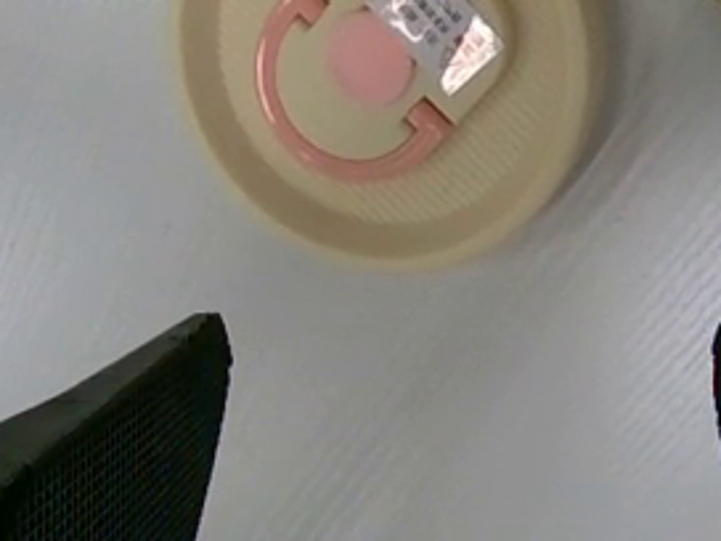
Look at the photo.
> Estimate depth: pixel (136, 147). Use centimeters.
32.0 cm or so.
> distance pixel (669, 425) and pixel (618, 428)
Use centimeters.
Approximately 1.4 cm.
> Determine whether pixel (369, 537) is positioned at a distance of less than 62 cm from the camera. Yes or no?
Yes.
> What's the depth of pixel (356, 306) in this frame? Use centimeters.
31.1 cm from the camera.
> How far away does pixel (115, 271) sit from the point where this was shot? Use centimeters.
About 34.1 cm.
> Where along the depth axis is pixel (22, 263), counting from the camera? Use centimeters.
Its depth is about 35.4 cm.
> What's the depth of pixel (669, 425) in this frame? Use centimeters.
About 28.6 cm.
